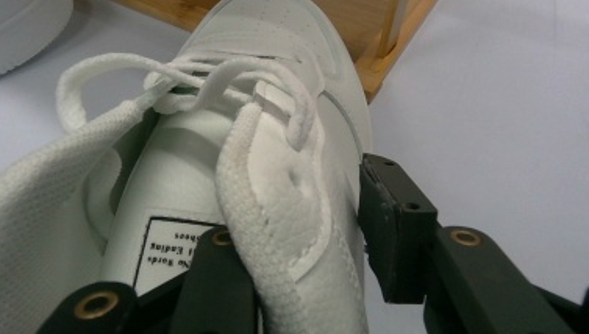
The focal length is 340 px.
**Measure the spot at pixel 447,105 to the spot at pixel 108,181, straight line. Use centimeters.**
19.7 centimeters

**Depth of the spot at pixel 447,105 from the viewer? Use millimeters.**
214 millimeters

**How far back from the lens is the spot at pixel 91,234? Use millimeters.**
87 millimeters

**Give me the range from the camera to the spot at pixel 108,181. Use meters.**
0.086 meters

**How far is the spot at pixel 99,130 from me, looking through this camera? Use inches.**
3.0 inches

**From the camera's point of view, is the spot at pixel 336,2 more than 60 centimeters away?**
no

